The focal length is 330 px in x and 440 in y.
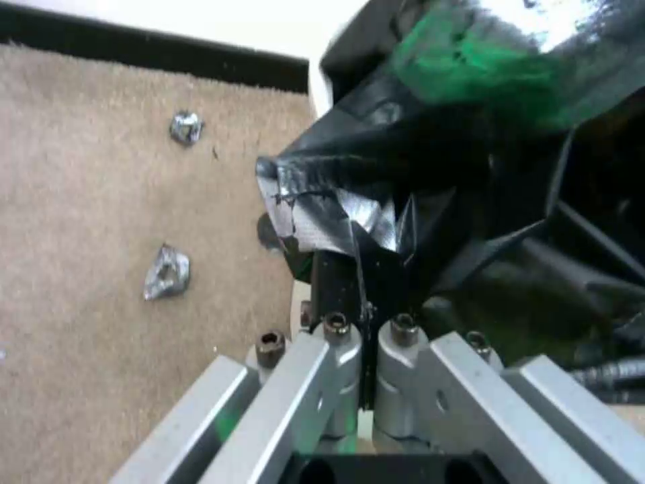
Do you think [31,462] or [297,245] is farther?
[31,462]

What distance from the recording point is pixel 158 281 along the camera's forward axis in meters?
0.40

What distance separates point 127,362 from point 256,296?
6.08 inches

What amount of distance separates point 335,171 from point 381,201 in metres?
0.02

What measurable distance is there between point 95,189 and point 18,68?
223mm

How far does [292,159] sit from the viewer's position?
143 millimetres

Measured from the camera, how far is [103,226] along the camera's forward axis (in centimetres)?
42.2

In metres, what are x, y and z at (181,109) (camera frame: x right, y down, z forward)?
(-0.235, -0.168, 0.546)

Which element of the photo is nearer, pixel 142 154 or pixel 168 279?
pixel 168 279

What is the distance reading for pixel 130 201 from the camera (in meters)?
0.45

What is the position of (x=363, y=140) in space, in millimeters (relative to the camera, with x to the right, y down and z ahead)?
(18, -34, 141)

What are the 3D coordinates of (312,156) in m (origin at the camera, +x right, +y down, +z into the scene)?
(-0.004, -0.028, 0.143)

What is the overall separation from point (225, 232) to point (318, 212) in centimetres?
34.7

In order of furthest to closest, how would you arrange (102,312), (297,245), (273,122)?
(273,122)
(102,312)
(297,245)

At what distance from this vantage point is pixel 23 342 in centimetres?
35.0

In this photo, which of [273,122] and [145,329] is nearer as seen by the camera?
[145,329]

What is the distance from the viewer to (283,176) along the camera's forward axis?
0.468ft

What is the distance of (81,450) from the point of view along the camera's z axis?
1.055 ft

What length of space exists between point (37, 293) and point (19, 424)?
0.11m

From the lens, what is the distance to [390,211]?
0.494 feet

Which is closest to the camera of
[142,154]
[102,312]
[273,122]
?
[102,312]

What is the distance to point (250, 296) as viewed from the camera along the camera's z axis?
0.43 metres

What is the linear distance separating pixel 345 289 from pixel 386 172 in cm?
4.9
